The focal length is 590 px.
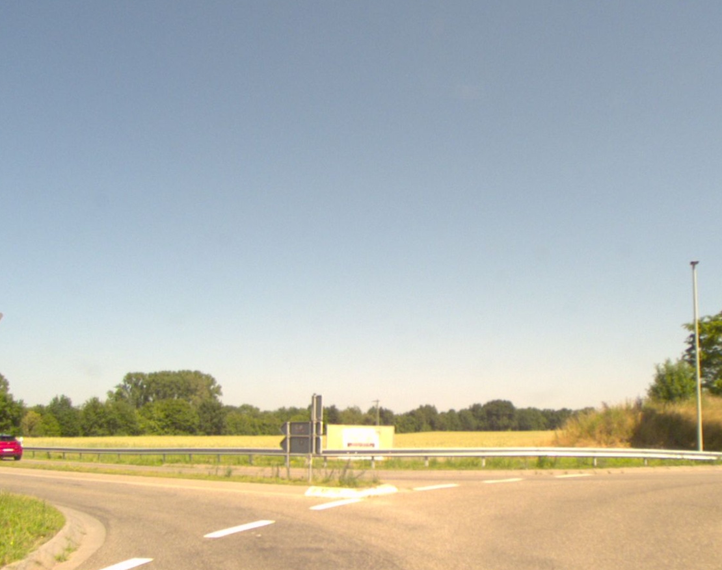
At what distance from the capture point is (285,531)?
29.7 ft

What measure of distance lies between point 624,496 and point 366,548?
26.4ft

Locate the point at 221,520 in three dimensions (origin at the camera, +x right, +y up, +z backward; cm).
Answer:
(-255, -427, -1022)

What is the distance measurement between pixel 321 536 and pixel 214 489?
25.2 ft

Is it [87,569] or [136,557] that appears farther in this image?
[136,557]

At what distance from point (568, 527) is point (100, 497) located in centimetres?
1184

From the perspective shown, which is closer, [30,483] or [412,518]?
[412,518]

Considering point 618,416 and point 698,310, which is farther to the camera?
point 618,416

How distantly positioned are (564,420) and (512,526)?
25978 mm

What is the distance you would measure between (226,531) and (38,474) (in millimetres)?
15529

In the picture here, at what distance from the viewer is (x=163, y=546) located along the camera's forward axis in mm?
8132

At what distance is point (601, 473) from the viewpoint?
18871mm

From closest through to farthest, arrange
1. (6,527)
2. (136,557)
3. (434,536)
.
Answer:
(136,557), (434,536), (6,527)

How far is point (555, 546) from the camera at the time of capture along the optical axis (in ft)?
23.7

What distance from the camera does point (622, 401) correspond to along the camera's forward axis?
3217 centimetres

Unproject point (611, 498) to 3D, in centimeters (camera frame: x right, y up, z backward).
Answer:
(558, -469, -1223)

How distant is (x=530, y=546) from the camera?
23.9 feet

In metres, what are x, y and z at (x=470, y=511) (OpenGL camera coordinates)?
(2.12, -4.30, -10.62)

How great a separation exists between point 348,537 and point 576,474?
1327 cm

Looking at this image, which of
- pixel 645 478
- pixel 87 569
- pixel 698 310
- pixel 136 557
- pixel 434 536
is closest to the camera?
pixel 87 569

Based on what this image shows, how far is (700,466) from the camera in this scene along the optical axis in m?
20.2

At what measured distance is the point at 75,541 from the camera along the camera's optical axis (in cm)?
854

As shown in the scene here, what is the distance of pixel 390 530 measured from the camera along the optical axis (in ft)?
28.9
